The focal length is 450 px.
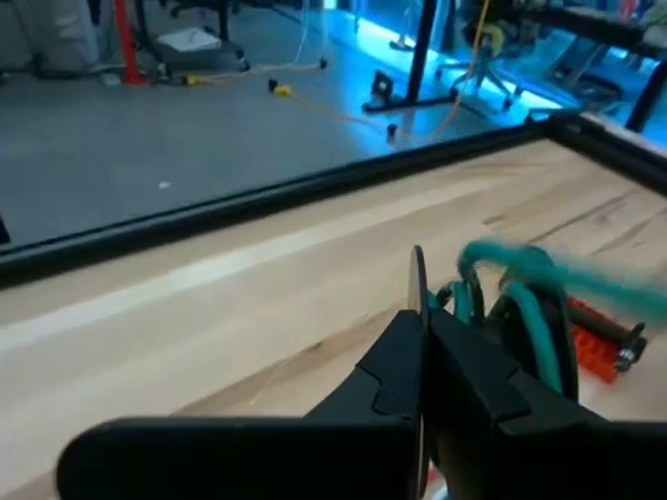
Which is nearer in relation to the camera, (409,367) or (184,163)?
(409,367)

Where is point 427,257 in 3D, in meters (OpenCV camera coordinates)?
(0.080, 0.006, 0.377)

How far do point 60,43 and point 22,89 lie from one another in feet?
1.67

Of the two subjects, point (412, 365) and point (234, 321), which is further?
point (234, 321)

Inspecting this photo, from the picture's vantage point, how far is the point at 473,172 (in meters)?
0.51

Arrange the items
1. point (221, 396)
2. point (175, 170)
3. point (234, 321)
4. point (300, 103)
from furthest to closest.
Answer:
point (300, 103), point (175, 170), point (234, 321), point (221, 396)

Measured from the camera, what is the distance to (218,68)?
3246 millimetres

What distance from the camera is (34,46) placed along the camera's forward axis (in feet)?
9.43

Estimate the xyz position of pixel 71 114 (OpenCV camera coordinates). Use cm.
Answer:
(-133.9, -69.6, 242.3)

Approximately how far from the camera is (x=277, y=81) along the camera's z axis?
10.386 feet

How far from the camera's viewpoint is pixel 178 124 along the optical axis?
8.142 ft

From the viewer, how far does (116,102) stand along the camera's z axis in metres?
2.62

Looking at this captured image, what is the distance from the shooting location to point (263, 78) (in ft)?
10.50

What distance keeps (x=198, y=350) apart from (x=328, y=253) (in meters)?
0.13

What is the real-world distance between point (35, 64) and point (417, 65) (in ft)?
7.74

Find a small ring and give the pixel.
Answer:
[524, 322]

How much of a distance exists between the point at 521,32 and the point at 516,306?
354.7 cm

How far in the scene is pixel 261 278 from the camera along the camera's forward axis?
1.108 feet
